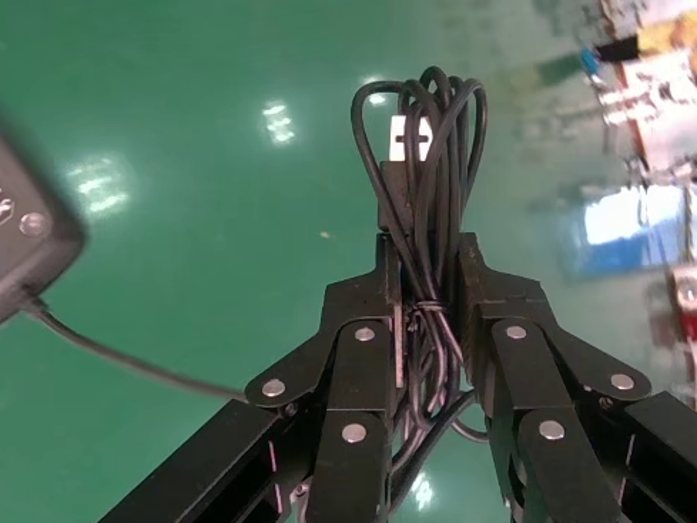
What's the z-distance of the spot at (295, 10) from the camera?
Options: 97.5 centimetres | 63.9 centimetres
97.5 centimetres

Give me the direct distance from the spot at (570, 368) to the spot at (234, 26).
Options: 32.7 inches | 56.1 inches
32.7 inches

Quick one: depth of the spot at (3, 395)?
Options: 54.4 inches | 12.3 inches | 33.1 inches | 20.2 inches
20.2 inches

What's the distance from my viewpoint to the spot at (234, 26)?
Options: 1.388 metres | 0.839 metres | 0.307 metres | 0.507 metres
0.839 metres

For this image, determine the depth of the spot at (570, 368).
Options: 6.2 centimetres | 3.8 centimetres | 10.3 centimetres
10.3 centimetres

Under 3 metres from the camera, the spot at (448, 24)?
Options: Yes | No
Yes

